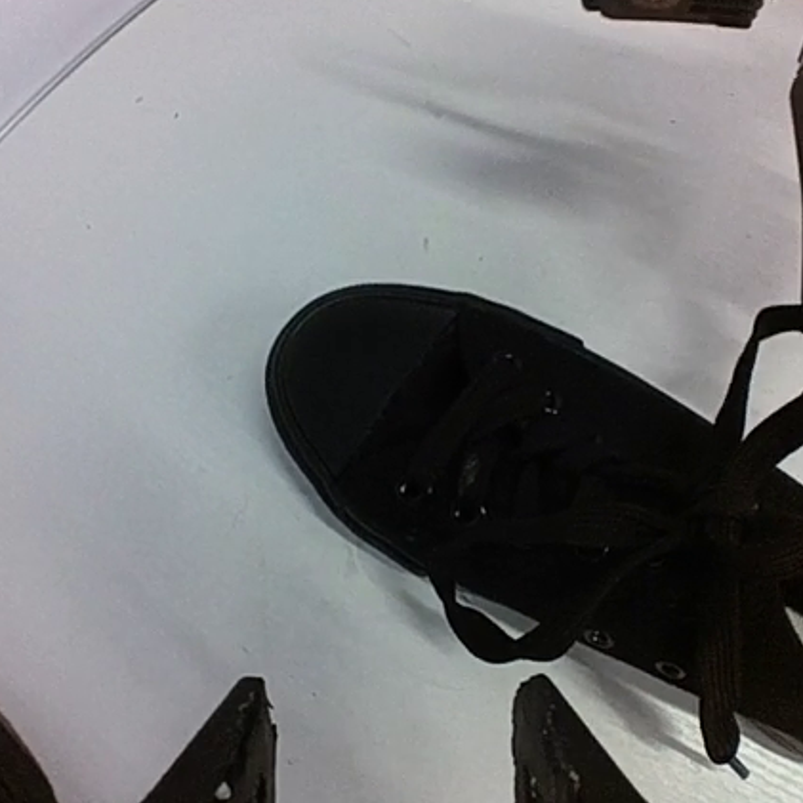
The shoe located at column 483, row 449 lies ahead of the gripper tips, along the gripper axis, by 0.082 m.
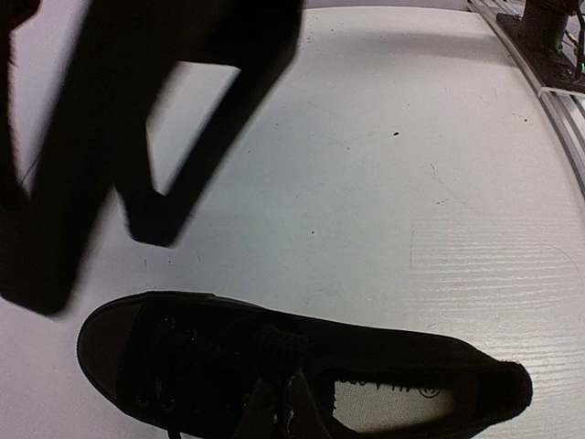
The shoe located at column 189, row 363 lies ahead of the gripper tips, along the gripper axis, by 0.030 m.
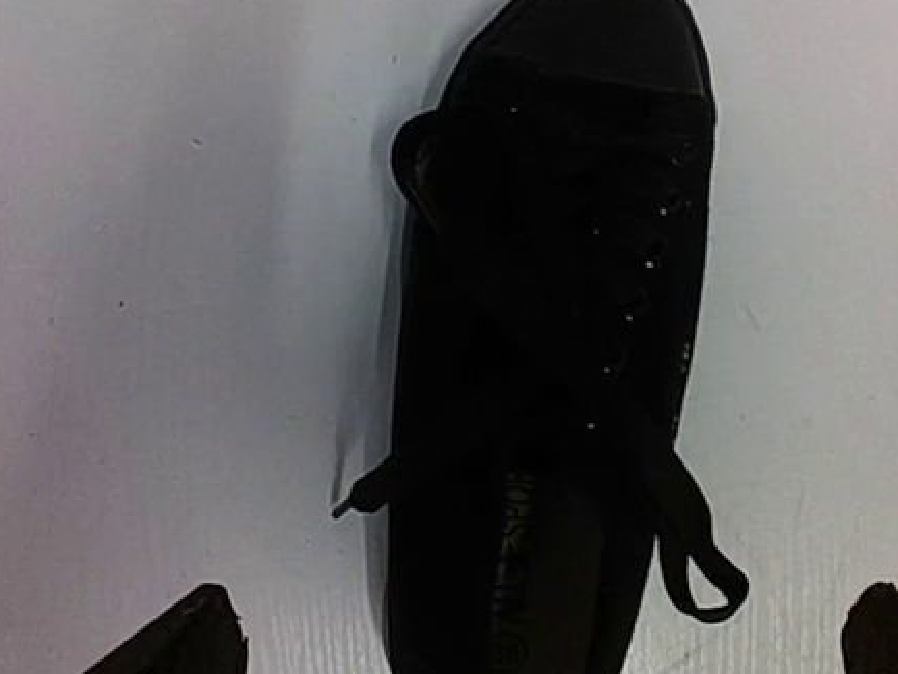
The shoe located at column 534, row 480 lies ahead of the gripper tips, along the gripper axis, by 0.064 m.
